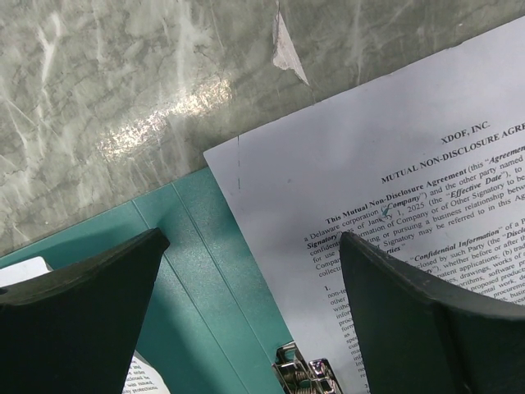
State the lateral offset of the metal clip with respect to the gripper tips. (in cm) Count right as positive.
2.8
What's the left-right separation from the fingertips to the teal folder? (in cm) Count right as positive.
-1.8
